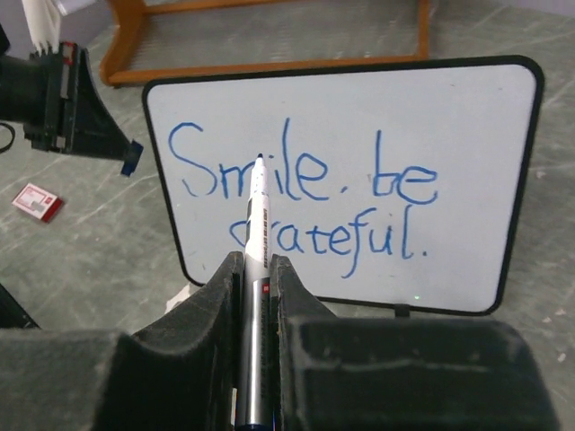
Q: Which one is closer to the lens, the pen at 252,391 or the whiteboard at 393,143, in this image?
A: It looks like the pen is nearer.
